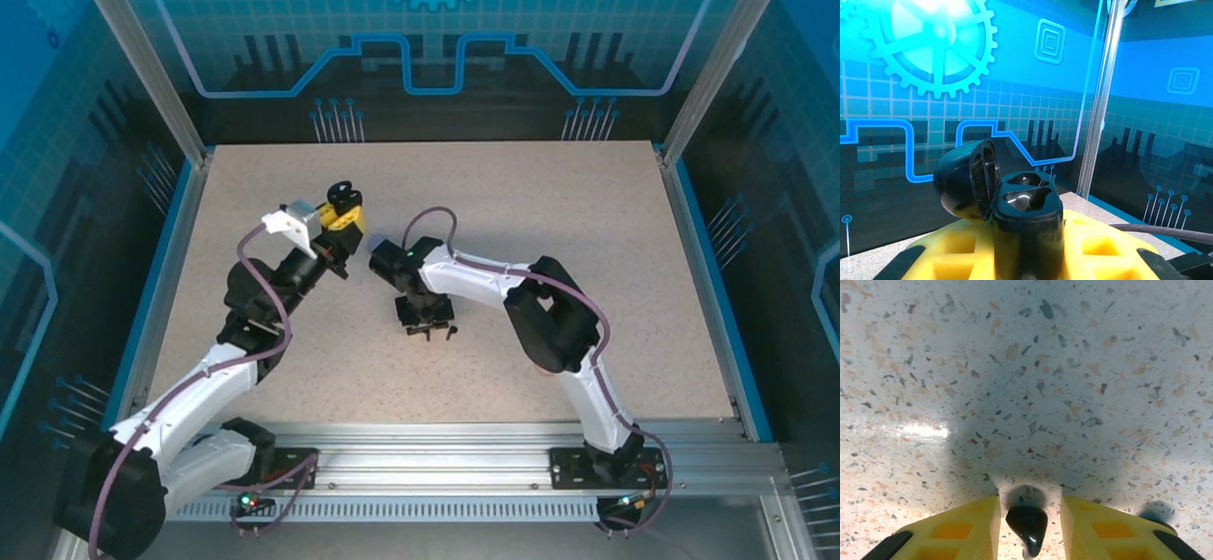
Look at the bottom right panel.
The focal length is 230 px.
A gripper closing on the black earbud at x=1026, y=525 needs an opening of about 1.3 cm.
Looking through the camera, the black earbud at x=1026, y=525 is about 8.7 cm away.
